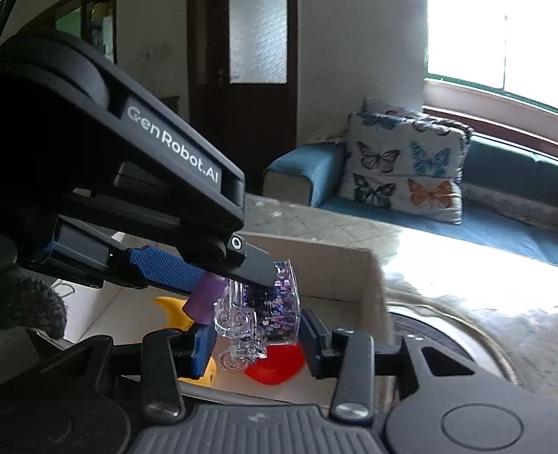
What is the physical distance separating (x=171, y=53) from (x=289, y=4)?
1056mm

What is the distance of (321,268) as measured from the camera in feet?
1.097

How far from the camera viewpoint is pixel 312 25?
5.789 feet

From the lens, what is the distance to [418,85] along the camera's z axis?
1687mm

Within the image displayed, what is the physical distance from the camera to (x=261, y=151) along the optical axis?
7.751ft

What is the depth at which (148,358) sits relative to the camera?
0.075 m

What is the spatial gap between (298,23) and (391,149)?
1.053 m

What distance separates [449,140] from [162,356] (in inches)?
66.42

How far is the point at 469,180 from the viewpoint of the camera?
5.203 feet

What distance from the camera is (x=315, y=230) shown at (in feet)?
1.748

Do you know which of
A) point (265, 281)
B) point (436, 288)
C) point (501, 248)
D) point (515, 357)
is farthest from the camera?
point (501, 248)

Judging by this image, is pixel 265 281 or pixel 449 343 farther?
pixel 449 343

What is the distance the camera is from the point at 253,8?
2068 mm

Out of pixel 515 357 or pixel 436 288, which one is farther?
pixel 436 288

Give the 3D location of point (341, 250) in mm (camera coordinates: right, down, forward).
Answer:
(63, 24, 322)

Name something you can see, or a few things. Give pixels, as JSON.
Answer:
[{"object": "glittery clear keychain", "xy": [257, 311]}]

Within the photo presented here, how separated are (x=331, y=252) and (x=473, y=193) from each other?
1.670 m

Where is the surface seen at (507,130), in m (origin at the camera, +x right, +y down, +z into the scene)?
(1.302, -0.559, 1.435)
